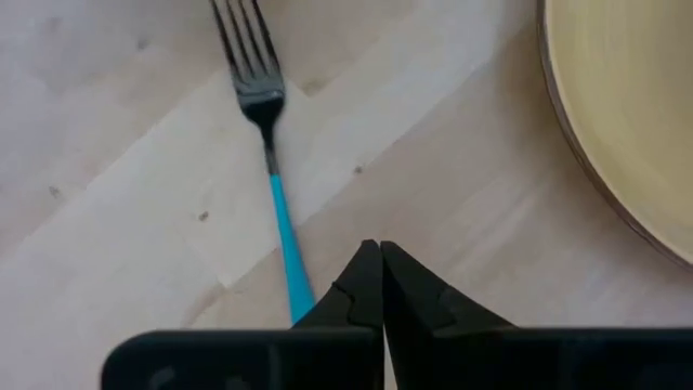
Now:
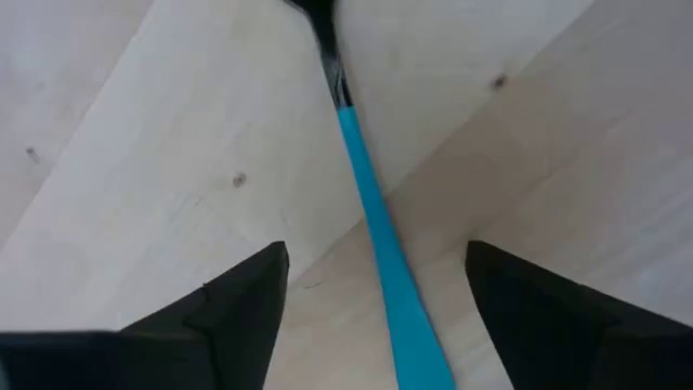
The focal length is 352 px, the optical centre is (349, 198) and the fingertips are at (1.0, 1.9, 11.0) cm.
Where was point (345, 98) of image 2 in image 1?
[276, 170]
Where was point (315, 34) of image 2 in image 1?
[262, 137]
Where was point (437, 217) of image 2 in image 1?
[325, 243]
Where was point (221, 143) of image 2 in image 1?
[195, 193]
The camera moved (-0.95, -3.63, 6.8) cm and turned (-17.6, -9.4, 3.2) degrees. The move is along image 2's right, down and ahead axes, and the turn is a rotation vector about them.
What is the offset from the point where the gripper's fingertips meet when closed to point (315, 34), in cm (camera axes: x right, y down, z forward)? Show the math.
In image 1: (262, 137)
Lens distortion: small, but there's too little parallax to triangulate reliably
Estimated depth ≈ 9.6 cm
Right of the camera = (x - centre x) * depth / focal length = (315 - 349) * 9.6 / 352 = -0.9 cm
Down from the camera = (y - centre y) * depth / focal length = (34 - 198) * 9.6 / 352 = -4.5 cm
From the fingertips = (right, down, depth) - fingertips = (-0.9, -4.5, 9.6) - (1.0, 1.9, 11.0) = (-1.9, -6.4, -1.4) cm
If I closed now, would that point be between the fingertips? no
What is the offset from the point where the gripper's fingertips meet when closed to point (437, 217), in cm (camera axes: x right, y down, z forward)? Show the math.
In image 1: (325, 243)
Lens distortion: small
With the camera's turn undone = (325, 243) rotated by (17.6, 9.4, -3.2) degrees = (383, 133)
Parallax in y = 133 - 217 = -84 px
Pixels from centre = 133 - 198 = -65 px
Depth = (focal length * move down - pixels from centre * move ahead) / parallax = (352 * (-3.63) - (-65) * 6.8) / (-84) = (-1277.76 - (-442)) / (-84) = -835.76 / (-84) = 9.9 cm
Right of the camera = (x - centre x) * depth / focal length = (437 - 349) * 9.9 / 352 = 2.5 cm
Down from the camera = (y - centre y) * depth / focal length = (217 - 198) * 9.9 / 352 = 0.5 cm
From the fingertips = (right, down, depth) - fingertips = (2.5, 0.5, 9.9) - (1.0, 1.9, 11.0) = (1.5, -1.4, -1.1) cm
If I closed now, would that point be between the fingertips? maybe
